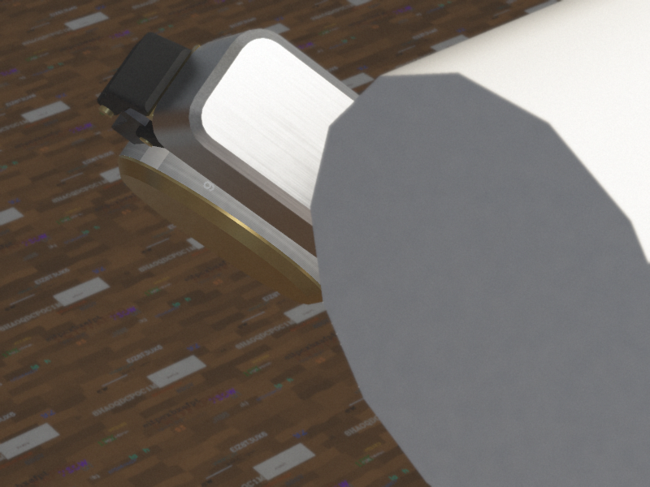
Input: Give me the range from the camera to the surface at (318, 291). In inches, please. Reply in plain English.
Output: The camera is 23.5 in from the surface at (318, 291).
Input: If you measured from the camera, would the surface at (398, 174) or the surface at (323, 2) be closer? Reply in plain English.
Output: The surface at (398, 174) is nearer.
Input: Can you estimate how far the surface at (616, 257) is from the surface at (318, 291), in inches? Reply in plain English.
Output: 13.0 in
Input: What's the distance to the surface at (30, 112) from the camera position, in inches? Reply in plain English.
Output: That's 98.7 in.
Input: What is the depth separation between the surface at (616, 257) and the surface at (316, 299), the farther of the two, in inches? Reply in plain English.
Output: By about 13.2 in.
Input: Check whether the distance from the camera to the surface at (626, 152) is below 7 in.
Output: No.
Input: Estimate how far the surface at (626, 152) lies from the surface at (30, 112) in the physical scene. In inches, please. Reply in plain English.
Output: It's about 90.1 in.
